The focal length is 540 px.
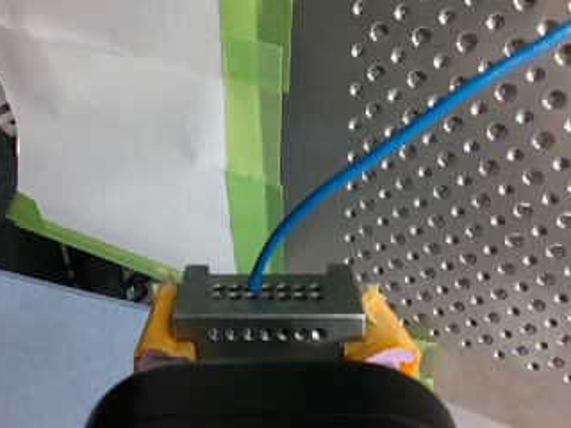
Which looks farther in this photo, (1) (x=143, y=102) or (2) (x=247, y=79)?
(1) (x=143, y=102)

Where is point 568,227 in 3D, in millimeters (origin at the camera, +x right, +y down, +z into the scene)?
(139, 7, 273)

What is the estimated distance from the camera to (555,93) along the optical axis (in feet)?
0.792

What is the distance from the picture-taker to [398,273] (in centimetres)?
34.1

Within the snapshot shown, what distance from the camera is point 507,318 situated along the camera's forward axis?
0.322 m

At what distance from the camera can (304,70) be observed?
28.9 centimetres

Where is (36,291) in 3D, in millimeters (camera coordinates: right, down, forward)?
(-233, 73, 491)

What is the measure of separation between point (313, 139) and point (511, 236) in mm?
119

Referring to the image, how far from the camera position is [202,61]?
0.320 meters

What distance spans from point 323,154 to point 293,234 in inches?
2.85

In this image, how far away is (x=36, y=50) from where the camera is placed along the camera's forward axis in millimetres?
412

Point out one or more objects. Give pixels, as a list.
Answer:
- blue cable [430,123]

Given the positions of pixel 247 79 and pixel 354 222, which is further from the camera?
pixel 354 222

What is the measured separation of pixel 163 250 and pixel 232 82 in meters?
0.193

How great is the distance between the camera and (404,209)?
1.032ft

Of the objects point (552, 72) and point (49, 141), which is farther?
point (49, 141)

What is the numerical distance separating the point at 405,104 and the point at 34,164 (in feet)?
1.224

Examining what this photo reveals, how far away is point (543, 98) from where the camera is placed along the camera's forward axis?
0.797 feet
